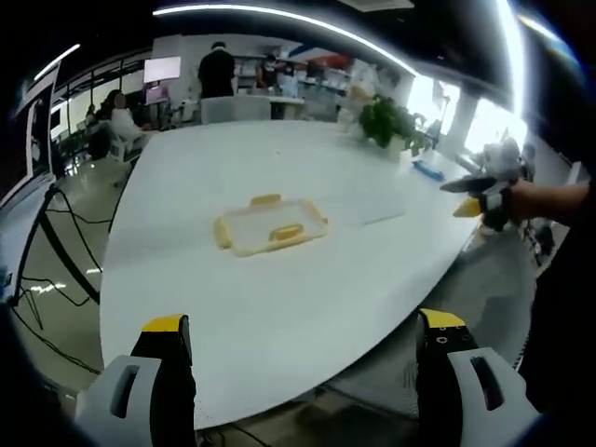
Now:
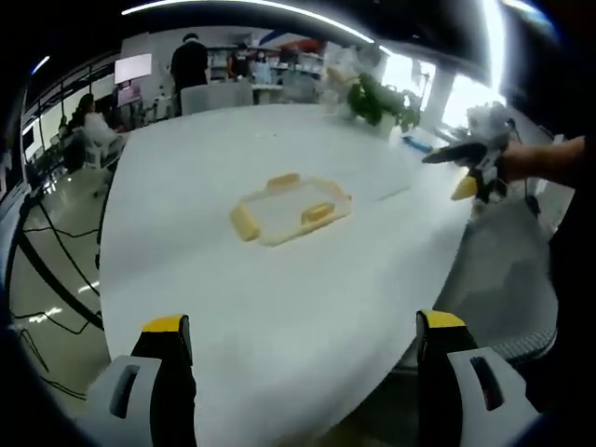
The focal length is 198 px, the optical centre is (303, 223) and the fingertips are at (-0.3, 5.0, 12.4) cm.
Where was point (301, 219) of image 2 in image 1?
[269, 236]
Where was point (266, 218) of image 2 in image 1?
[242, 232]
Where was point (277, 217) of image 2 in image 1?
[251, 232]
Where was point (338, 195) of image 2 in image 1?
[315, 217]
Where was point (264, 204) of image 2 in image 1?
[244, 219]
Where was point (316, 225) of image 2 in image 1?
[285, 243]
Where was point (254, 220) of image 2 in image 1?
[228, 233]
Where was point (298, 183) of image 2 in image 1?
[280, 203]
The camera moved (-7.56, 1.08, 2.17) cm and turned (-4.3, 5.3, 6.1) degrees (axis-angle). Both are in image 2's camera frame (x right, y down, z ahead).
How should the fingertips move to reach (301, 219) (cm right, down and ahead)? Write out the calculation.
Match in image 1: (269, 236)
Lens distortion: small
Without the rotation = (269, 236) rotated by (4.3, -5.3, -6.1) degrees = (251, 226)
Disparity in x = 251 - 301 = -50 px
Pixels from centre = 251 - 303 = -52 px
Depth = (focal length * move right - pixels from centre * move ahead) / disparity = (198 * (-7.56) - (-52) * 2.17) / (-50) = (-1496.88 - (-112.84)) / (-50) = -1384.04 / (-50) = 27.7 cm
Right of the camera = (x - centre x) * depth / focal length = (301 - 303) * 27.7 / 198 = -0.3 cm
Down from the camera = (y - centre y) * depth / focal length = (219 - 223) * 27.7 / 198 = -0.6 cm
Offset = (right, down, depth) - fingertips = (-0.3, -0.6, 27.7) - (-0.3, 5.0, 12.4) = (0.0, -5.6, 15.3) cm
Is that point where the fingertips would close? no
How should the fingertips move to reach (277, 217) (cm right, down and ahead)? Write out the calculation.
Match in image 1: (251, 232)
Lens distortion: small
Without the rotation = (251, 232) rotated by (4.3, -5.3, -6.1) degrees = (232, 224)
Disparity in x = 232 - 277 = -45 px
Pixels from centre = 232 - 303 = -71 px
Depth = (focal length * move right - pixels from centre * move ahead) / disparity = (198 * (-7.56) - (-71) * 2.17) / (-45) = (-1496.88 - (-154.07)) / (-45) = -1342.81 / (-45) = 29.8 cm
Right of the camera: about -4.1 cm
Down from the camera: about -1.0 cm
Offset = (right, down, depth) - fingertips = (-4.1, -1.0, 29.8) - (-0.3, 5.0, 12.4) = (-3.8, -6.0, 17.4) cm
Is that point where the fingertips would close? no
